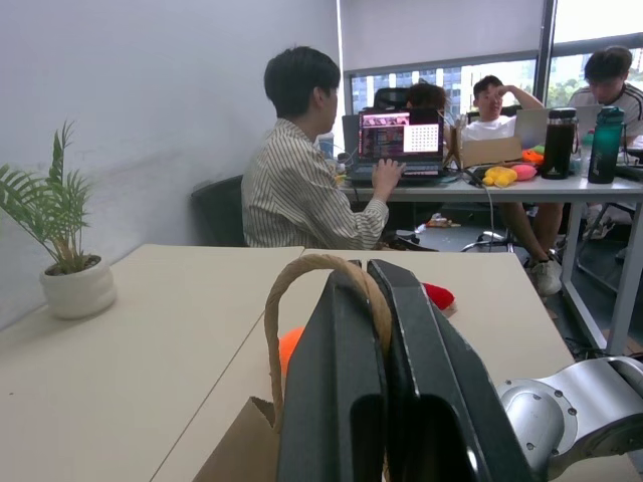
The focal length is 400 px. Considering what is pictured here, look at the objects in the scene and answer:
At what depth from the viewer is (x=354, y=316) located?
6.9 cm

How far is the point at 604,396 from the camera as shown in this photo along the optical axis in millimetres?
273

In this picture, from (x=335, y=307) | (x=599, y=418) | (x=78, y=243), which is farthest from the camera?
(x=78, y=243)

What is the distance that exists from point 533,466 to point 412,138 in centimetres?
116.9

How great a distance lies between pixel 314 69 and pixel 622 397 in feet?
3.07

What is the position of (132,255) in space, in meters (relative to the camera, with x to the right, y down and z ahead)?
(-0.436, 0.029, 0.907)

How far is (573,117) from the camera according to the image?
1.06 meters

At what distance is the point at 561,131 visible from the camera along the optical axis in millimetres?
1081

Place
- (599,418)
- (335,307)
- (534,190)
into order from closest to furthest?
(335,307), (599,418), (534,190)

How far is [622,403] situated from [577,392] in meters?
0.03

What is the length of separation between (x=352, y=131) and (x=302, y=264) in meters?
1.43

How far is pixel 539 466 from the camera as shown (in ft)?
0.80

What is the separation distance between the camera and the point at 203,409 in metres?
0.44

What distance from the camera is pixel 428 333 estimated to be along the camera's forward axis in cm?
6.8

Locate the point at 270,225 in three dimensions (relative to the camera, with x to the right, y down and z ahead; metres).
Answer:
(-0.126, -0.044, 0.988)

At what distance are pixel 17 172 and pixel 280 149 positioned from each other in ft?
1.74

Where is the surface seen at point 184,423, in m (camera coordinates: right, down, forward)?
(-0.146, 0.193, 0.419)

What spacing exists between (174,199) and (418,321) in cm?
117.0

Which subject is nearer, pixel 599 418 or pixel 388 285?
pixel 388 285

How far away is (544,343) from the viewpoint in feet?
1.60

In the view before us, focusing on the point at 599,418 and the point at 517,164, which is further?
the point at 517,164

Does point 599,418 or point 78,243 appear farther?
point 78,243

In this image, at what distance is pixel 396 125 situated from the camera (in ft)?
4.26
